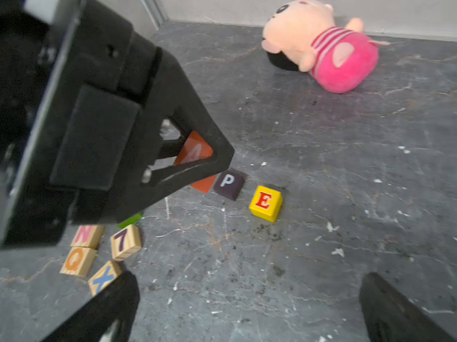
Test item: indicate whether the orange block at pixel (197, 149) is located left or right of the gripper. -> left
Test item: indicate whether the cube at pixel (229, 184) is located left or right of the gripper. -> left
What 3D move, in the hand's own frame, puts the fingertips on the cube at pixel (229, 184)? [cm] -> left by 3, then down by 8, then forward by 18
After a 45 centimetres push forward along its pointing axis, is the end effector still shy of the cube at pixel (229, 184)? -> No
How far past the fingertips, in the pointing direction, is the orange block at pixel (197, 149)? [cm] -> 7
